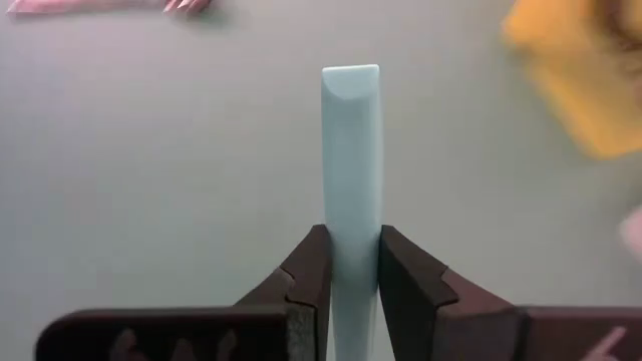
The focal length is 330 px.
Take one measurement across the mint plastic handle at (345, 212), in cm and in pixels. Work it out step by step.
Actual size ≈ 1.7 cm
Endpoints: (325, 213), (380, 212)
Apparent size = sqrt((380 - 325)^2 + (213 - 212)^2) = 55 px
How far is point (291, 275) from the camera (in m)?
0.07
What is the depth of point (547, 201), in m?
0.27
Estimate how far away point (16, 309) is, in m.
0.20
